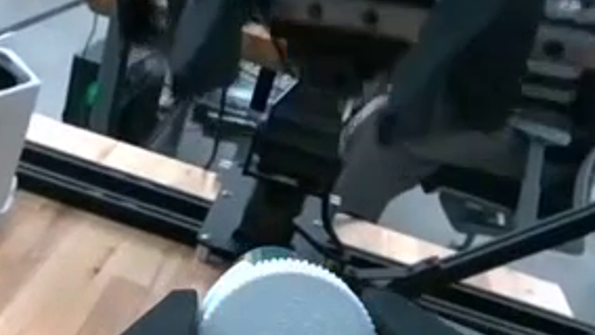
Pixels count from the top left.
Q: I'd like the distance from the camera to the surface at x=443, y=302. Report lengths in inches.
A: roughly 27.6 inches
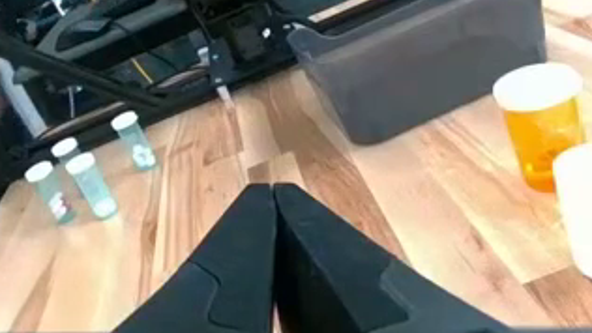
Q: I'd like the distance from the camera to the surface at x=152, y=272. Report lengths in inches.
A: roughly 18.1 inches
